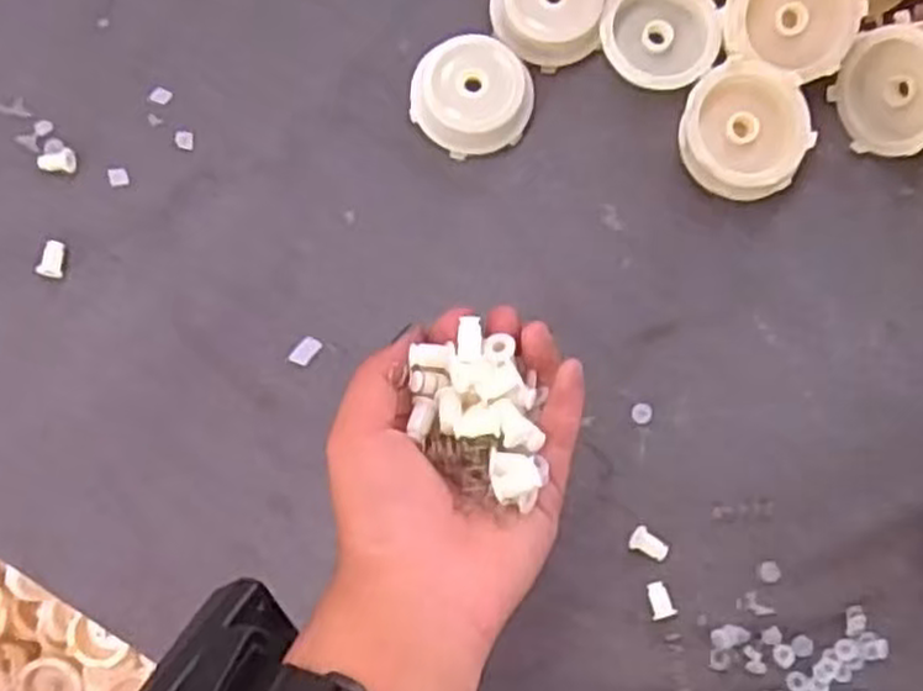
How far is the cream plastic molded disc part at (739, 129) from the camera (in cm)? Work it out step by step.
Edges: (747, 58), (747, 201)
Actual size ≈ 6.6 cm
Size in pixels = 201 − 58 = 143 px
Focal length ≈ 930 px
Distance = focal length × actual size ÷ size in pixels = 930 × 6.6 ÷ 143 = 42.9 cm
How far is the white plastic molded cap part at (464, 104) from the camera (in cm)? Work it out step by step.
Edges: (472, 33), (472, 156)
Actual size ≈ 5.9 cm
Size in pixels = 156 − 33 = 123 px
Distance = focal length × actual size ÷ size in pixels = 930 × 5.9 ÷ 123 = 44.6 cm
